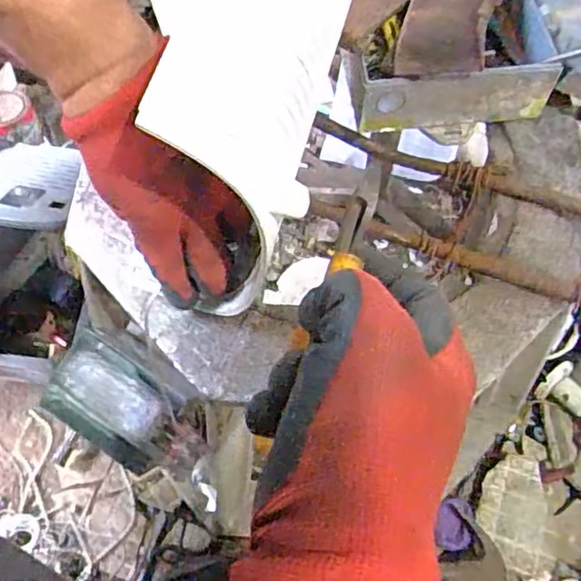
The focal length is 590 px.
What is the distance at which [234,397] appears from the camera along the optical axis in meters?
0.384

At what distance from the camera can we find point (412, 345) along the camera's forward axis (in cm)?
19.6

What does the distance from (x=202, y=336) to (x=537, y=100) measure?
0.324 m

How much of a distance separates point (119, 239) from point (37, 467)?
1.337ft

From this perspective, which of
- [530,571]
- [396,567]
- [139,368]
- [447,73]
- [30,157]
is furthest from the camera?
[30,157]

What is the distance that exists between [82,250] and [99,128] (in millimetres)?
139

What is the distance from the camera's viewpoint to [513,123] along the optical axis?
19.21 inches

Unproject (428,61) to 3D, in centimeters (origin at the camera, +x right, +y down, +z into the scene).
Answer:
(10.0, -16.7, 42.8)

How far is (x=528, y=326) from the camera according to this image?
40.8 cm

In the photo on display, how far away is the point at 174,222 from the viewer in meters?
0.321

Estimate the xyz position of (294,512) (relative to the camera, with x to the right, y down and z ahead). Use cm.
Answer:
(0.1, 6.9, 18.3)

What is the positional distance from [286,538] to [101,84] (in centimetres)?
23.6

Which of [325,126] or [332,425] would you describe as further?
[325,126]

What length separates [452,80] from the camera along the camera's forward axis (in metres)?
0.437

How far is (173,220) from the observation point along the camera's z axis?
321 millimetres

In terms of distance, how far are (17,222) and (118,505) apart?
1.134ft

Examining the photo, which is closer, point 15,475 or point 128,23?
point 128,23

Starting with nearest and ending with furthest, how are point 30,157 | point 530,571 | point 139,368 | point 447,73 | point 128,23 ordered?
point 128,23 < point 447,73 < point 139,368 < point 530,571 < point 30,157

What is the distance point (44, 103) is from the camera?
0.970 m

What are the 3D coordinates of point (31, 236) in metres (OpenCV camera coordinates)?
(-0.296, -0.061, 0.671)

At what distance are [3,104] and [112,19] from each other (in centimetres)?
64.1

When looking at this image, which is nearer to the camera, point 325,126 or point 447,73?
point 447,73

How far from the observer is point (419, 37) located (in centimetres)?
44.1
